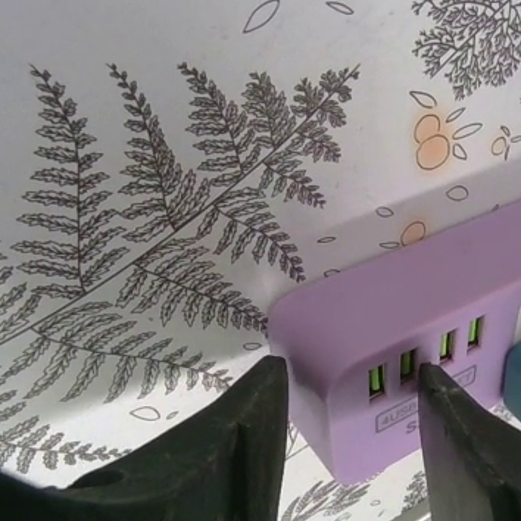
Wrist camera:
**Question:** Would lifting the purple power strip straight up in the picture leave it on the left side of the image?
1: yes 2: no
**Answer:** 2: no

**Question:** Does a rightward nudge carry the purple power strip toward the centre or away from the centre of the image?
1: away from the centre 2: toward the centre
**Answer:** 1: away from the centre

